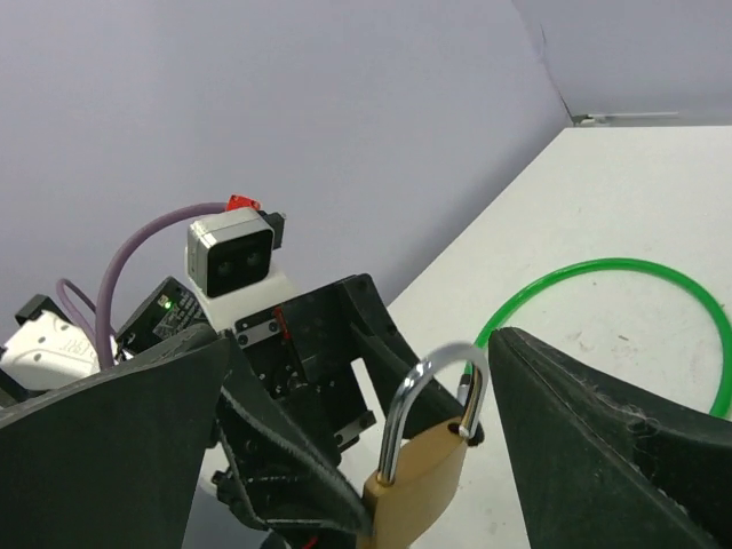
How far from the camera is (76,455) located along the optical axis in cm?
7.3

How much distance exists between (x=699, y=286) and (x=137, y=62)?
28.76 inches

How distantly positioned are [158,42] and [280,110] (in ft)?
0.61

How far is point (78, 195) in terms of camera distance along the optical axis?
2.208ft

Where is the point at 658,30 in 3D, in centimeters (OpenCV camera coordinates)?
(40.9, -34.2, 68.7)

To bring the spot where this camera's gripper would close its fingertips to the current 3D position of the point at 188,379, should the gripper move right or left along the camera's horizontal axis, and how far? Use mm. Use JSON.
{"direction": "left", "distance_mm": 40}

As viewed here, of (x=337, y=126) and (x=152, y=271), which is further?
(x=337, y=126)

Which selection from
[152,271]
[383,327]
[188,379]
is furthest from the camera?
[152,271]

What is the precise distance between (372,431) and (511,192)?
1.582 ft

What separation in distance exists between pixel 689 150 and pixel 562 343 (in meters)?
0.34

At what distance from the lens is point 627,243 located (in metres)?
0.62

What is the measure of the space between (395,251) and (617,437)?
0.82 metres

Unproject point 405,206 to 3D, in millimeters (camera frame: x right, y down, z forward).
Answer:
(70, -120, 876)

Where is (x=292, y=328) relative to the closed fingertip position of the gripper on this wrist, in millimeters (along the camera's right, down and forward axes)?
(-39, 14, 139)

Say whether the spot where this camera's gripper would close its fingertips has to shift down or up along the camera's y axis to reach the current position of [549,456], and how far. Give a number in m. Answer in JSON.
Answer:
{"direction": "down", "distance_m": 0.020}

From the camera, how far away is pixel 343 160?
2.662 feet

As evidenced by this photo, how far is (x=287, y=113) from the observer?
2.487 feet

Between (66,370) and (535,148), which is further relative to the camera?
(535,148)

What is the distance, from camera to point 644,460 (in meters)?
0.07

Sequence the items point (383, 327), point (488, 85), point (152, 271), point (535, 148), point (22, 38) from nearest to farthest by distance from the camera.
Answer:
point (383, 327) → point (22, 38) → point (152, 271) → point (488, 85) → point (535, 148)

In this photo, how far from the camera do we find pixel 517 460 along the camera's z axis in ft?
0.41

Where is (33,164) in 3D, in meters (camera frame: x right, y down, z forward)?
(-0.435, -0.144, 0.642)

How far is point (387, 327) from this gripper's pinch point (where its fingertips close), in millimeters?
149

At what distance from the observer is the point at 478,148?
0.90 meters

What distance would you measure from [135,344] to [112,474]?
25.5 cm

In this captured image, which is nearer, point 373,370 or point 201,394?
point 201,394

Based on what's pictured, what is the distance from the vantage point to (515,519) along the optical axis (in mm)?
462
